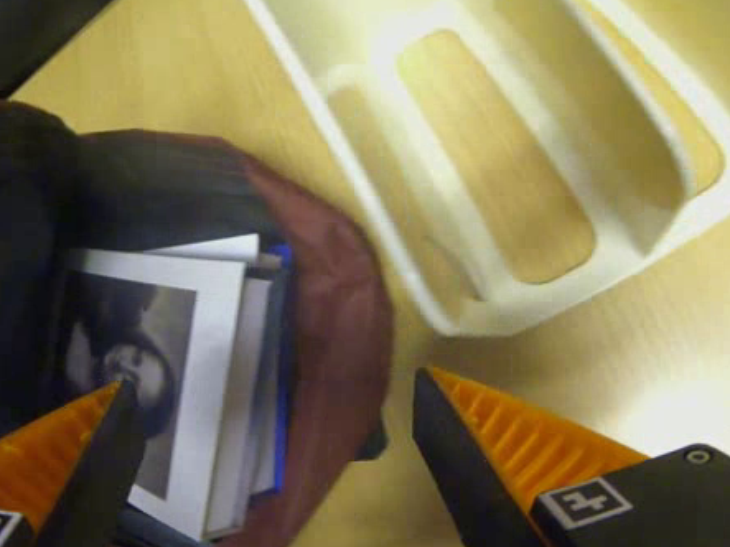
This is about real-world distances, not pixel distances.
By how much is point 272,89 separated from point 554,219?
231 millimetres

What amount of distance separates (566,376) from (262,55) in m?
0.336

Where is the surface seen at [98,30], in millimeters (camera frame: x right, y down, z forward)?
(-297, -307, 480)

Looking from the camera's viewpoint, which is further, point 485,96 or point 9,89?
point 9,89

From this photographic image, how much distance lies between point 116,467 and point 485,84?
28.4 cm

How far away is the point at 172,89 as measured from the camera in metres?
0.411

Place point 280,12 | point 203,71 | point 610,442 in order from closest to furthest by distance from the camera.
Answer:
point 610,442, point 280,12, point 203,71

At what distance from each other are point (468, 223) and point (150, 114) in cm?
30.5

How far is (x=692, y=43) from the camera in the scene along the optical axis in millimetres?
227

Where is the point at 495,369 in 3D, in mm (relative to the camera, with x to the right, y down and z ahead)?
(72, 61, 278)

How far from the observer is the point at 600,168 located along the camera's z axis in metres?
0.244

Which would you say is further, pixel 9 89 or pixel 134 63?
pixel 9 89

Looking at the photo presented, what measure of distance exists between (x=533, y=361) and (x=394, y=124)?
17.3cm

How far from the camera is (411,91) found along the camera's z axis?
12.15 inches

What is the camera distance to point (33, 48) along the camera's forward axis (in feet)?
1.571

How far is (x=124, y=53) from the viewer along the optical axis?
0.451 meters

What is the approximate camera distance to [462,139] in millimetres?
295

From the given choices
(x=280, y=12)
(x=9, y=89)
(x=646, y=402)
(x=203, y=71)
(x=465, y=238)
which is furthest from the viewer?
(x=9, y=89)

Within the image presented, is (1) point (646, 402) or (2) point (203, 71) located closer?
(1) point (646, 402)

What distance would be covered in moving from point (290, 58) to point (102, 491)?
0.159 m

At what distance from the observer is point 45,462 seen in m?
0.099

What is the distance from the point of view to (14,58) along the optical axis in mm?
473

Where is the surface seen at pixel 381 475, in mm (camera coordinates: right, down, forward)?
(17, 149, 320)
